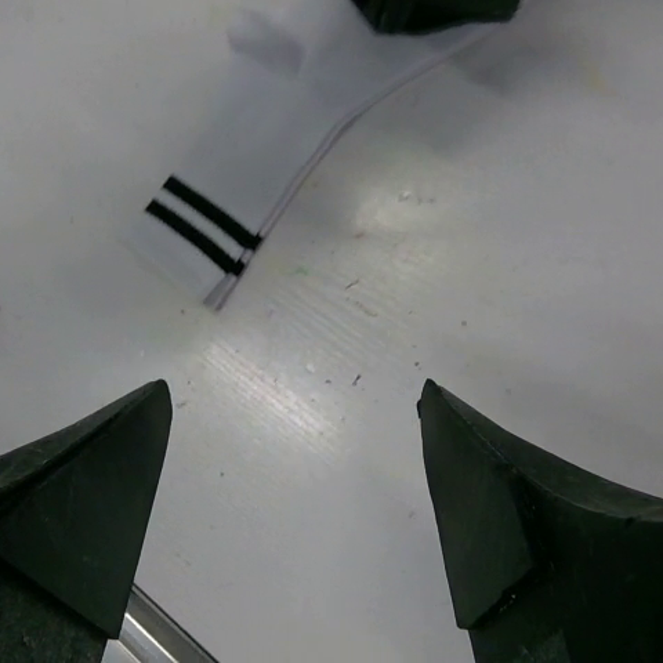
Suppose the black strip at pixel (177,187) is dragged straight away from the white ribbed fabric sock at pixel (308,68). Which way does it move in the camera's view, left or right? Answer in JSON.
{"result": "left"}
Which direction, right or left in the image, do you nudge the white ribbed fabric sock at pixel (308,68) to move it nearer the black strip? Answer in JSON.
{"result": "left"}
